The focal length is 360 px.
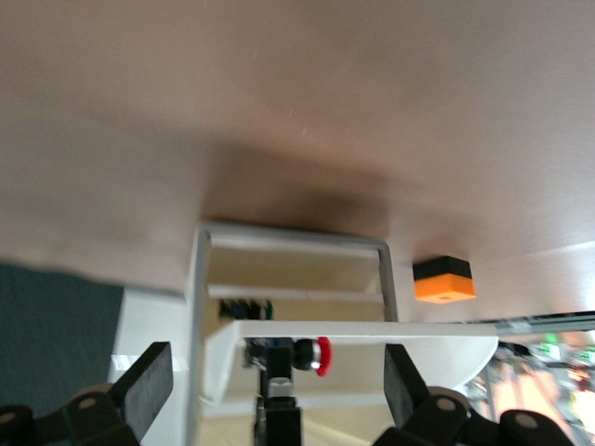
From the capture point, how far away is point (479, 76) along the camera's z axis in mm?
242

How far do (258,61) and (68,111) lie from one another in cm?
16.1

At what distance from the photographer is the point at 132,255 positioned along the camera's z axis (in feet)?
2.04

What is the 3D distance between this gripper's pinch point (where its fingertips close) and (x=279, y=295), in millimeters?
307

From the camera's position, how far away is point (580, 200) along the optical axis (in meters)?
0.42

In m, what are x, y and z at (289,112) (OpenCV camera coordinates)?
(-0.008, -0.089, 0.279)

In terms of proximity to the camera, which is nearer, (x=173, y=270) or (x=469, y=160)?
(x=469, y=160)

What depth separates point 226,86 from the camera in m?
0.25

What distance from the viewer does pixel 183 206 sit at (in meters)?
0.44

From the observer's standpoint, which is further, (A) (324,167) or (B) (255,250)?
(B) (255,250)

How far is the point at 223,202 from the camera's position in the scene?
16.76 inches

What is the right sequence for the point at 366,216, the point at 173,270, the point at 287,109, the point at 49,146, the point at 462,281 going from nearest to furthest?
the point at 287,109 → the point at 49,146 → the point at 366,216 → the point at 462,281 → the point at 173,270

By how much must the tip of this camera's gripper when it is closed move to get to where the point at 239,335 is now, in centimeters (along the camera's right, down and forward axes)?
(-4.4, 3.4, 15.3)

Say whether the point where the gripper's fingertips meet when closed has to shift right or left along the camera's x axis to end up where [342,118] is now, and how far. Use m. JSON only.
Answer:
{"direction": "right", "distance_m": 0.044}

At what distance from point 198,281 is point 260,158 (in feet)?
0.59

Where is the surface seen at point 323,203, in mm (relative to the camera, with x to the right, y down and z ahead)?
(27, -28, 427)

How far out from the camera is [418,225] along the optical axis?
1.611ft

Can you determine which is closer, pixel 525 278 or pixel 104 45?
pixel 104 45

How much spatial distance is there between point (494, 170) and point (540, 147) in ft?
0.15

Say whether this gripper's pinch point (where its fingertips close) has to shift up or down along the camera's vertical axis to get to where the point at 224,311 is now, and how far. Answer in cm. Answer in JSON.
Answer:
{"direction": "down", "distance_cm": 5.9}

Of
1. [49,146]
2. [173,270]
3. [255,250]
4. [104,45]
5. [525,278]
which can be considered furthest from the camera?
[525,278]

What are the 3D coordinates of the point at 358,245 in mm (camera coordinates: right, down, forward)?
(86, 28, 534)

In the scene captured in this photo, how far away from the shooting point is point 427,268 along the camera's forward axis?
644 mm

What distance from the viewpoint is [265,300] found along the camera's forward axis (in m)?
0.54

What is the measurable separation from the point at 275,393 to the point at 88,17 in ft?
0.96

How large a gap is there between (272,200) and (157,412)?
304 millimetres

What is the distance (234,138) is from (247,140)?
0.01 metres
